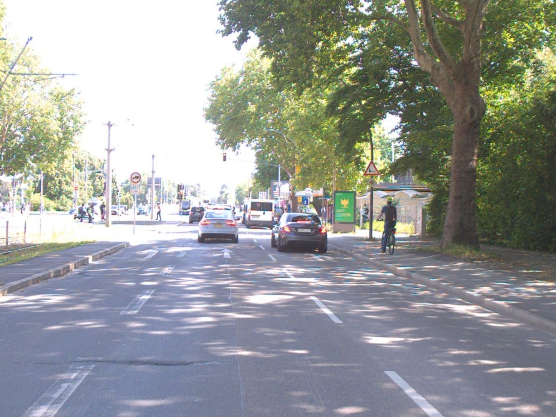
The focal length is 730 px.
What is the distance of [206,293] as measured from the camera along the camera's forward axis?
13.2 meters

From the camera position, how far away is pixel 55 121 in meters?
78.2

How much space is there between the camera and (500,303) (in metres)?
12.6

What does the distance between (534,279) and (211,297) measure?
759cm

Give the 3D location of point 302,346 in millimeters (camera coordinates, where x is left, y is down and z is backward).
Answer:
(-274, 1516, -8448)

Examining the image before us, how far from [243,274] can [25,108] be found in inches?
2355

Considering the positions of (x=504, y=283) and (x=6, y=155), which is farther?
(x=6, y=155)

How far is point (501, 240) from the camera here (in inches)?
1141

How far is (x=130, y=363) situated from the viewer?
732 centimetres

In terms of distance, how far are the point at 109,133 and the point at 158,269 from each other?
3498 centimetres

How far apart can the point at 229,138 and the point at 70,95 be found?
794 inches

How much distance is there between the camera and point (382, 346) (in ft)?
28.2

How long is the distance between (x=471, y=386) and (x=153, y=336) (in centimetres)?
382

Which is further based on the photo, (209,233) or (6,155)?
(6,155)

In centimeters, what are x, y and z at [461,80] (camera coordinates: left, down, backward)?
(-572, -381, -2327)

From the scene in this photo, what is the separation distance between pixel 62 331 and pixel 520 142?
2046cm

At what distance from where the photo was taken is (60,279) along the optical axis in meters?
16.3

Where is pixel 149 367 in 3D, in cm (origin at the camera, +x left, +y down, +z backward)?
(128, 151, -721)

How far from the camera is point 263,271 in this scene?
18355 mm

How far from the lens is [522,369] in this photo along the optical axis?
769 centimetres

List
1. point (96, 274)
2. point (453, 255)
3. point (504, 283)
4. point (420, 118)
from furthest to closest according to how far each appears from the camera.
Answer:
point (420, 118)
point (453, 255)
point (96, 274)
point (504, 283)

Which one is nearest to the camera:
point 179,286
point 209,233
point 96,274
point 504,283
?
point 179,286

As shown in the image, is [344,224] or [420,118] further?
[344,224]
